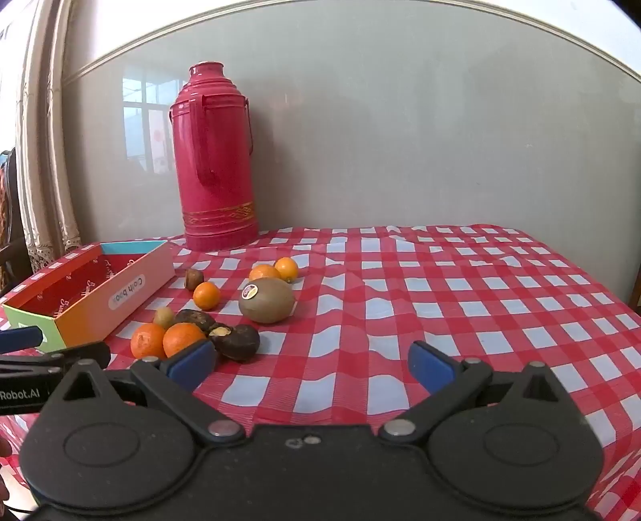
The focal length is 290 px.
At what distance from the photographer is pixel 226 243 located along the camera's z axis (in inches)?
20.37

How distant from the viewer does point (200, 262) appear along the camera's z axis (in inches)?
18.63

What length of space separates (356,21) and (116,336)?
0.694 meters

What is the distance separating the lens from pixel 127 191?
654 mm

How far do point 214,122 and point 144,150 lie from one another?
0.311 m

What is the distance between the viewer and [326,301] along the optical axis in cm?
32.2

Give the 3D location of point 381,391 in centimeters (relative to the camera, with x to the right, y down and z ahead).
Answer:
(4.9, 8.5, 19.7)

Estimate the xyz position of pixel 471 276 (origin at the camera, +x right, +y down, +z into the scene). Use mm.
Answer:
(214, 6, 361)

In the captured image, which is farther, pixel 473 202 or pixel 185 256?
pixel 473 202

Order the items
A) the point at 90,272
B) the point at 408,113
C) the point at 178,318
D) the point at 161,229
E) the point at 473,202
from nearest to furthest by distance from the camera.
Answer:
the point at 178,318
the point at 90,272
the point at 408,113
the point at 473,202
the point at 161,229

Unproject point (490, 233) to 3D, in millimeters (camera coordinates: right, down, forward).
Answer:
(361, -78, 526)

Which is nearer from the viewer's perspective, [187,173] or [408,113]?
[187,173]

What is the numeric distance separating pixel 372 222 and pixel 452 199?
18.4 cm

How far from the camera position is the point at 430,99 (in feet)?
1.647

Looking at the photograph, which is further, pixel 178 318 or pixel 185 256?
pixel 185 256

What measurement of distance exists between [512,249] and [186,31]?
2.746 ft

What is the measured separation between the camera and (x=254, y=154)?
1.940 ft

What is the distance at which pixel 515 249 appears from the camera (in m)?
0.436

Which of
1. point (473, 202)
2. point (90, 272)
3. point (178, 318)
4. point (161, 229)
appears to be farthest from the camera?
point (161, 229)

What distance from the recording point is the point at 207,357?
11.8 centimetres

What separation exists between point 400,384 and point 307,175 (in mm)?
491

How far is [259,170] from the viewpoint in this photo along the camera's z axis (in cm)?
60.3

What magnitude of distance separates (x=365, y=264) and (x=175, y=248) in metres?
0.365
